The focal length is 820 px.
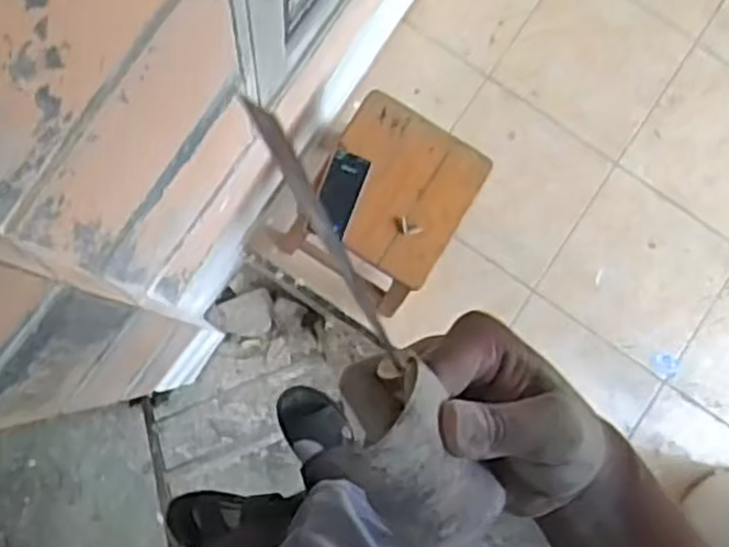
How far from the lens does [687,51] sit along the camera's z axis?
1898mm

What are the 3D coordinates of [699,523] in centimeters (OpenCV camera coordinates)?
(74.7, 55.8, 187.3)

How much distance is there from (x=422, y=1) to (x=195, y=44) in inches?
46.51

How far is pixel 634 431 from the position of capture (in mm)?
1951

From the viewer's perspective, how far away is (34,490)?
6.739 ft

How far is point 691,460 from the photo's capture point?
75.26 inches

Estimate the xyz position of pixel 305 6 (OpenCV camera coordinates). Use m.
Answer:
(-0.084, -0.380, 1.160)

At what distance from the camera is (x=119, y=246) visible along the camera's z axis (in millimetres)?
995

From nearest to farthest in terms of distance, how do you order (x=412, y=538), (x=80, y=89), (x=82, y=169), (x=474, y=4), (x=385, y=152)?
1. (x=412, y=538)
2. (x=80, y=89)
3. (x=82, y=169)
4. (x=385, y=152)
5. (x=474, y=4)

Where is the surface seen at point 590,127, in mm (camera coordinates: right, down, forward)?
(517, -335, 1914)

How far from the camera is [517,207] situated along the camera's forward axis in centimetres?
190.2

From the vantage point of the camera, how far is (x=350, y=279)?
1785mm

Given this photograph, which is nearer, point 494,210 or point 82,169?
point 82,169

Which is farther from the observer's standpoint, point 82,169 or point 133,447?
point 133,447

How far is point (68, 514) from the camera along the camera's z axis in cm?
206.6

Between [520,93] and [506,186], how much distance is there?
0.22m

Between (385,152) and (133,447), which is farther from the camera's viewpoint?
(133,447)

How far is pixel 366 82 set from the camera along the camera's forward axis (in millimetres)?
1919

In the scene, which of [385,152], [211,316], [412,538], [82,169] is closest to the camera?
[412,538]

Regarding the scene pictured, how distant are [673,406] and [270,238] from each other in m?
1.02

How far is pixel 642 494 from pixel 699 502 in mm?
1682

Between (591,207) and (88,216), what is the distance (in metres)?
1.35

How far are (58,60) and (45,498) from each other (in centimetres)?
177.1
